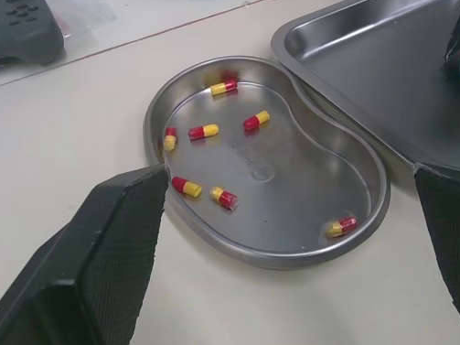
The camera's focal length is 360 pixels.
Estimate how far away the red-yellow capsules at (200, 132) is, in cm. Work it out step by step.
Actual size ≈ 2.1 cm
Endpoints: (188, 135), (218, 129)
Size in the image = √((218 − 188)² + (135 − 129)²) = 31 px
Depth = focal length × actual size ÷ size in the image = 360 × 2.1 ÷ 31 = 24.4 cm
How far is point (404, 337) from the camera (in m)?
0.155
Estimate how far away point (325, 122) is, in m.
0.232
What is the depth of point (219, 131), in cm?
25.7
